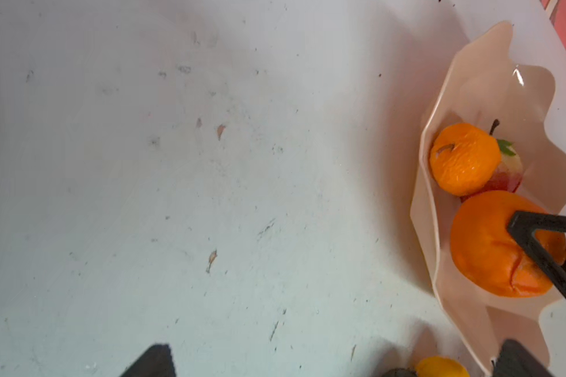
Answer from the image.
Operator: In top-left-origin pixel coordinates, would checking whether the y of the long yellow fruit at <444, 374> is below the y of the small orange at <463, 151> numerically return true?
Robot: no
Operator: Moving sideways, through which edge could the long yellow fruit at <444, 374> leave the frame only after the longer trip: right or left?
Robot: left
